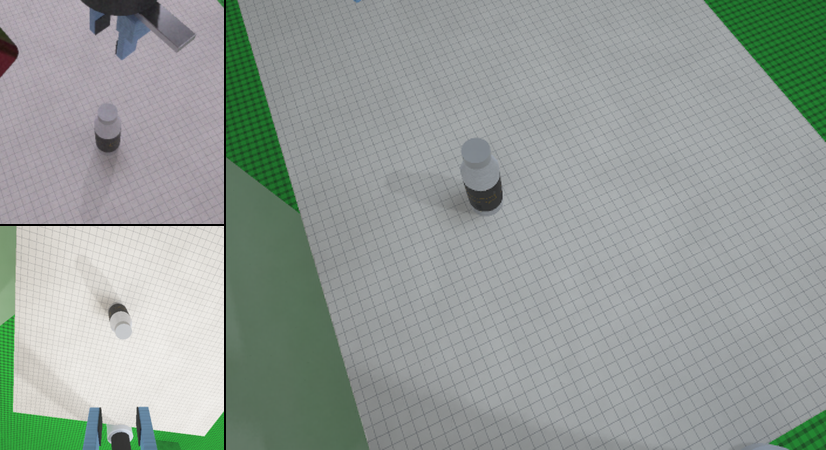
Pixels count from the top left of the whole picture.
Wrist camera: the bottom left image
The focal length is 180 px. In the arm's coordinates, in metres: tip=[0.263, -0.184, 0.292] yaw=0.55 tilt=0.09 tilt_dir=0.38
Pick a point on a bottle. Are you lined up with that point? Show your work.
Bottle: pixel (120, 320)
Where the gripper would land: (104, 304)
Error right in the picture ≈ 0.024 m
Error up in the picture ≈ -0.003 m
Picture right, in the arm's axes = (cos(yaw), sin(yaw)) = (cos(0.55), sin(0.55)) = (0.853, 0.523)
Picture up, in the arm's axes = (-sin(yaw), cos(yaw)) = (-0.523, 0.853)
Move = error right * picture right + error up * picture up = 0.024 * (0.853, 0.523) + (-0.003) * (-0.523, 0.853) = (0.022, 0.010) m
Target = tip + move = (0.263, -0.184) + (0.022, 0.010) = (0.285, -0.174) m
Distance to move = sqrt(0.022^2 + 0.010^2) = 0.024 m
Lined up (within 0.02 m)? 0.024 >= 0.02, so no
